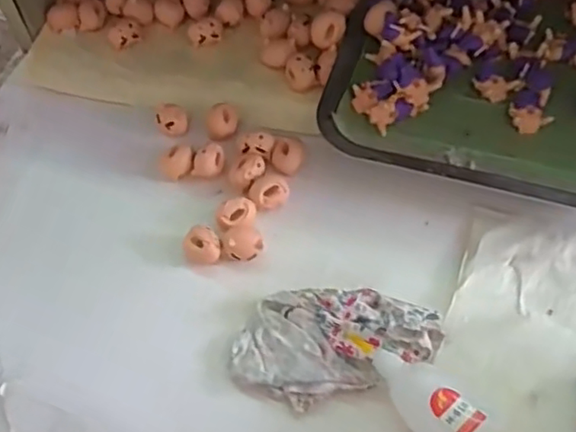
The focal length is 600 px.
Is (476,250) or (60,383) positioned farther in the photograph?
(476,250)

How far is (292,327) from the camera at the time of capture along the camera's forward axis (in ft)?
1.368

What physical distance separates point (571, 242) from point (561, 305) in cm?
5.0

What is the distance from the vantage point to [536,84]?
1.690ft

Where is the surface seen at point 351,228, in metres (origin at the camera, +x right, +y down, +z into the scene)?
(0.046, 0.011, 0.479)

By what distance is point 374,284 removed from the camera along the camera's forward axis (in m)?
0.451

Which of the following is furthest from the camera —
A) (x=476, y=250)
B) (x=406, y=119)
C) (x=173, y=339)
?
(x=406, y=119)

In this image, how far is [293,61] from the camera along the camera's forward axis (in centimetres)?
51.6

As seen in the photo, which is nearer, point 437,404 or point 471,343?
point 437,404

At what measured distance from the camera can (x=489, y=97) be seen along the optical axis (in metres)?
0.514

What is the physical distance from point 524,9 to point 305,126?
212mm

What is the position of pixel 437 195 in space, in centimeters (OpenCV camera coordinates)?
(11.0, -1.3, 48.4)

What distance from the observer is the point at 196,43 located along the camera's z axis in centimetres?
54.5

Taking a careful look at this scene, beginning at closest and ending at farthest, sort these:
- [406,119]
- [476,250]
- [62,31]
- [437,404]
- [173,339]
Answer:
[437,404], [173,339], [476,250], [406,119], [62,31]

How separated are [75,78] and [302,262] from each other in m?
0.268

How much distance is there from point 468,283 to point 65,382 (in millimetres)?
290

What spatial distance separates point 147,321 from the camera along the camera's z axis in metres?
0.421

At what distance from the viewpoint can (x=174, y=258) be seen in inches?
17.65

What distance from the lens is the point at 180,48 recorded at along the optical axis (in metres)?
0.546

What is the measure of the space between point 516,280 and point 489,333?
45 millimetres

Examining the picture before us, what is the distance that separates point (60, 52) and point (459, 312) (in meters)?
0.408

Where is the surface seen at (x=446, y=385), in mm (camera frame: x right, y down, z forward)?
(96, 107, 385)
